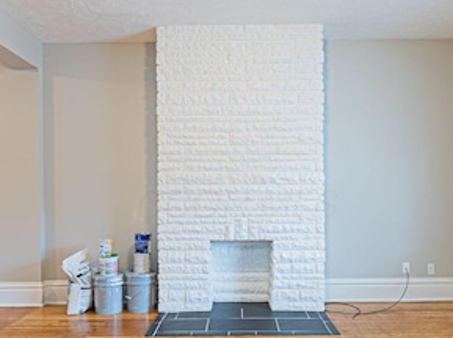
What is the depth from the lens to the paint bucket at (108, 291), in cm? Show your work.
Opposite edges: (108, 275), (108, 314)
Real size across the view ≈ 37.3 cm
Size in pixels = 314 − 275 = 39 px
Focal length ≈ 430 px
Depth = focal length × real size / size in pixels = 430 × 37.3 / 39 = 411.3 cm
